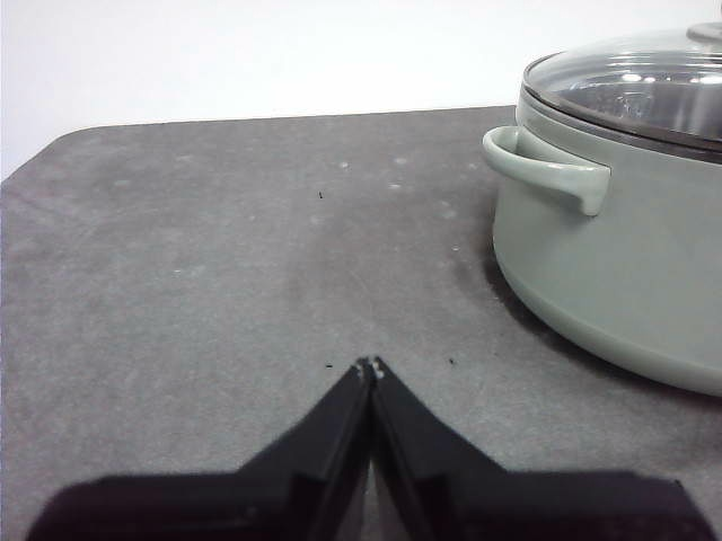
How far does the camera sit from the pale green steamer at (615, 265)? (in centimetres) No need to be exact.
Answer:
About 25 centimetres.
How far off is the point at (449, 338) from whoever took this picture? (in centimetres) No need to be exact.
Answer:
About 32 centimetres.
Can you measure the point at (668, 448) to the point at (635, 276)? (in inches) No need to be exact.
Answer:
About 3 inches.
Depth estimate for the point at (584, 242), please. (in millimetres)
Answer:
About 260 millimetres.
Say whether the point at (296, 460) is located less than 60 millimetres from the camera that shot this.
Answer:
No.
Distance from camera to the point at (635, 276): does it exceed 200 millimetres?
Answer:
Yes.
